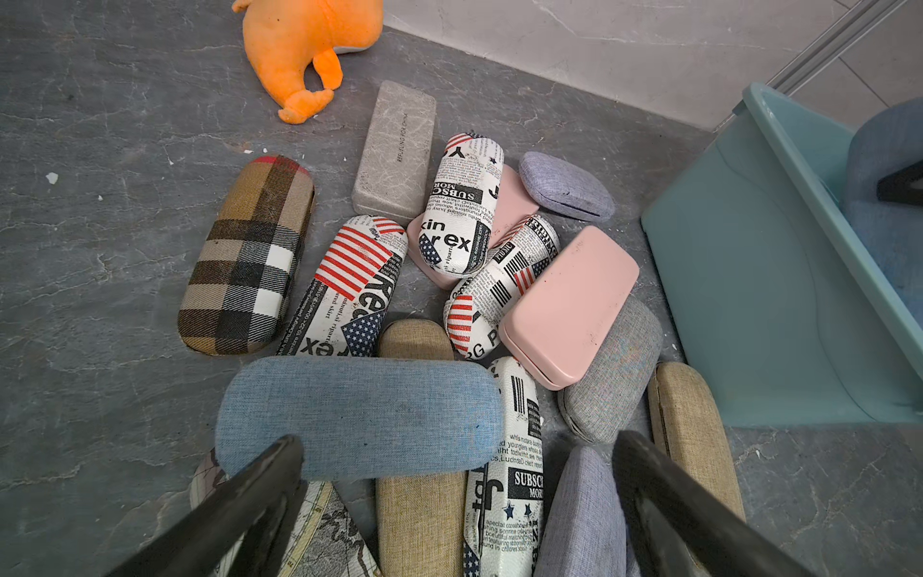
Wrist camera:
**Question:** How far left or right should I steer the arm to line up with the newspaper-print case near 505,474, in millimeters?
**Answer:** right: 28mm

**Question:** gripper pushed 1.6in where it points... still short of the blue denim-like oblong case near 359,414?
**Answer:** yes

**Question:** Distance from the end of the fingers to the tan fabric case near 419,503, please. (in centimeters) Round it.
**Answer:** 13cm

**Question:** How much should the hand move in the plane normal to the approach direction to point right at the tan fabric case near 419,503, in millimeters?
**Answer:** left: 25mm, down: 120mm

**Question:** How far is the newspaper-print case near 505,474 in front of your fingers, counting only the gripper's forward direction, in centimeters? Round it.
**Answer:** 7cm

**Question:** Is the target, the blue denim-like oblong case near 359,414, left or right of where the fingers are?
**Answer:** left

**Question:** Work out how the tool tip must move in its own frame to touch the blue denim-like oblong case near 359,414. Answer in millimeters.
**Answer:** left: 55mm, down: 55mm, forward: 63mm

